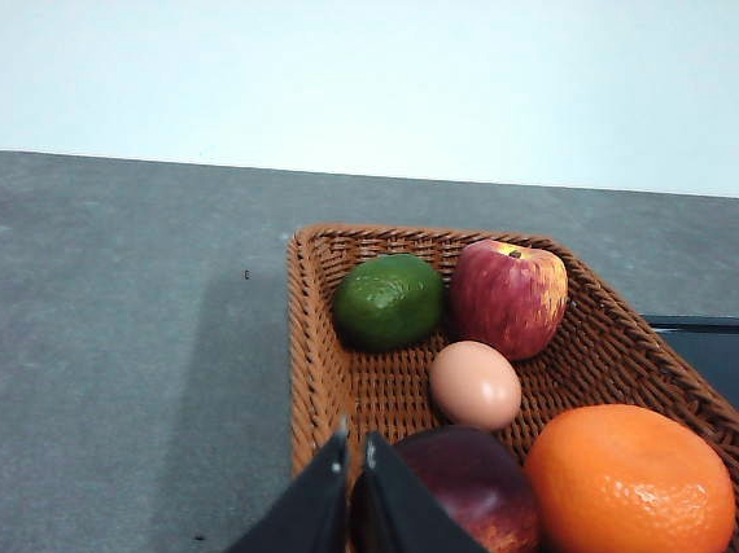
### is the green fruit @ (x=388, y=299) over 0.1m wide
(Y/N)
N

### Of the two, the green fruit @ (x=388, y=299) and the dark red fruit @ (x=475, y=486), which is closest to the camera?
dark red fruit

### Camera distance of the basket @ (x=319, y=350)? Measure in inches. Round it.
11

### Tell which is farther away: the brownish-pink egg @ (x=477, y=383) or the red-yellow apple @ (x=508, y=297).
red-yellow apple

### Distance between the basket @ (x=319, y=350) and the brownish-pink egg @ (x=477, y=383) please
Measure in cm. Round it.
8

